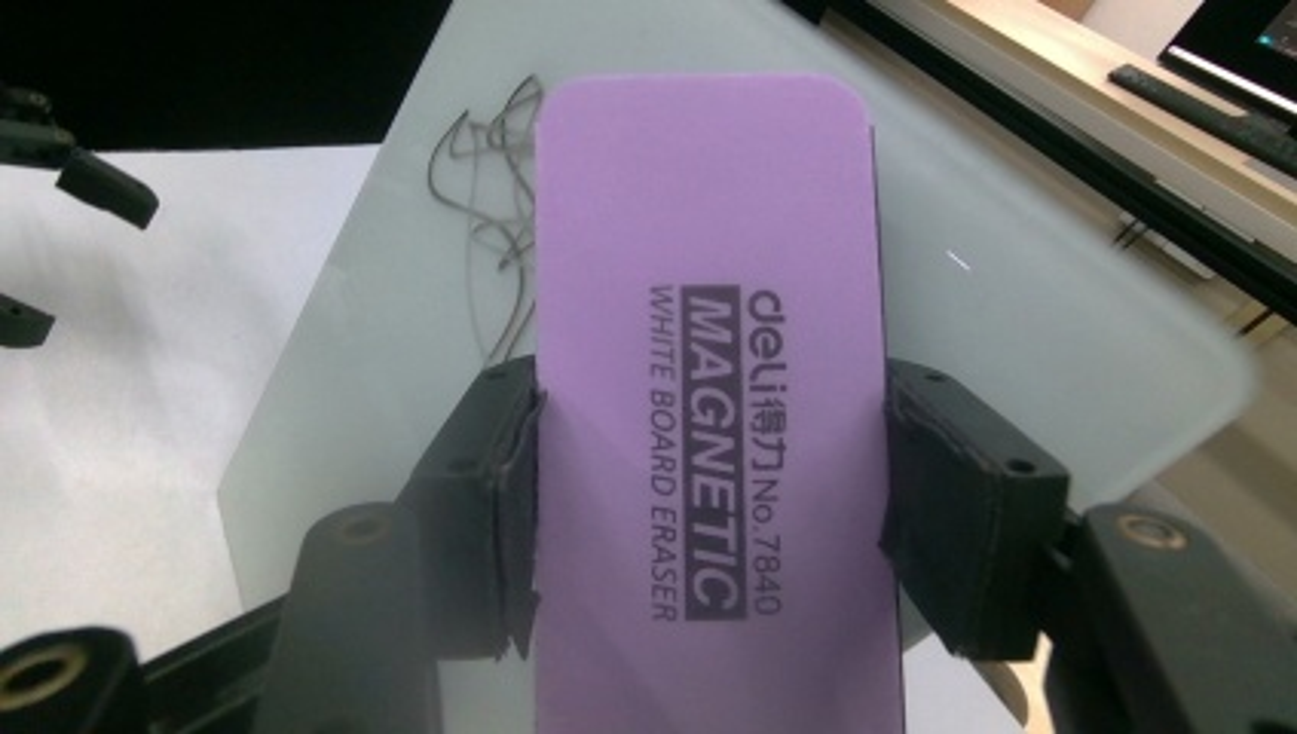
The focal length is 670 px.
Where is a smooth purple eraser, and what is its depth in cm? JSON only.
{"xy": [717, 588], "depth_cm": 8.3}
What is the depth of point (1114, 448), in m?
0.096
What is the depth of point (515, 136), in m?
0.181
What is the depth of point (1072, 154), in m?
0.991
